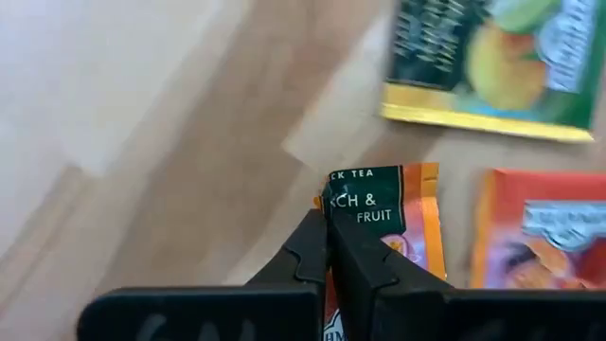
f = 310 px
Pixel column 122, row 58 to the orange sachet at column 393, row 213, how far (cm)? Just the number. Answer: 10.0
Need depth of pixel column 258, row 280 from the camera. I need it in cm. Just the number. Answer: 5.9
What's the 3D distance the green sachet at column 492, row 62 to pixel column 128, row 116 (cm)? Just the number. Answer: 11.5
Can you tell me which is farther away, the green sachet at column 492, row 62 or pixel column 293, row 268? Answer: green sachet at column 492, row 62
